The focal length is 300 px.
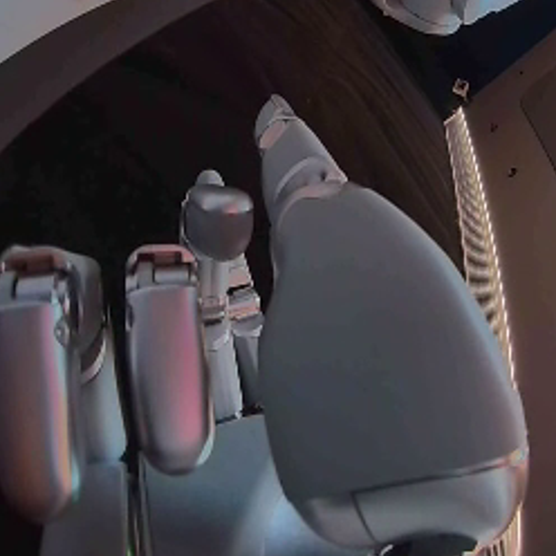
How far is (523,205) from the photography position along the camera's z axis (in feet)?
5.230

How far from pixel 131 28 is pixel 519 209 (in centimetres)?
223.0

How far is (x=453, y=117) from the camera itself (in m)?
2.555

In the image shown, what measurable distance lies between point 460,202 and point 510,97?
1092mm

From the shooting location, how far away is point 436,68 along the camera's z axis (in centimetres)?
237.0

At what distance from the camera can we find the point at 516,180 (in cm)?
171.7

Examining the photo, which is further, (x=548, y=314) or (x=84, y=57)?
(x=548, y=314)

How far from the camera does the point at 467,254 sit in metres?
1.810

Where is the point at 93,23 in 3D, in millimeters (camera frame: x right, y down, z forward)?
(-205, -213, 244)

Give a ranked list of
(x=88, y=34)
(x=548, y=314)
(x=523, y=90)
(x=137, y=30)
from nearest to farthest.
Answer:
(x=88, y=34)
(x=137, y=30)
(x=548, y=314)
(x=523, y=90)

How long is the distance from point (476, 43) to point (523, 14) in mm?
628

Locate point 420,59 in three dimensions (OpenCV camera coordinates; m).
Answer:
(1.351, -1.638, 2.359)

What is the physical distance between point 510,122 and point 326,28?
1.787 meters

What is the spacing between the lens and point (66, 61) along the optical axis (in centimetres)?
24.5

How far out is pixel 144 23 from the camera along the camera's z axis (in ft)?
1.120

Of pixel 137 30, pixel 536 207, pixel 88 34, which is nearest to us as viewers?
pixel 88 34

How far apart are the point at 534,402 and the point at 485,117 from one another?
2.147 meters

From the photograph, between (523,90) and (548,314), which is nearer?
(548,314)

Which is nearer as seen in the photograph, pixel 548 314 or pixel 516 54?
pixel 548 314

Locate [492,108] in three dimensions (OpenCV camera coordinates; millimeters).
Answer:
(2013, -1229, 2213)

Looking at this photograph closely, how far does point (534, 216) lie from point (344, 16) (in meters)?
1.695

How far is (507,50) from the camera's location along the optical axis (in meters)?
2.138

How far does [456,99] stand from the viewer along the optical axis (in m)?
2.475
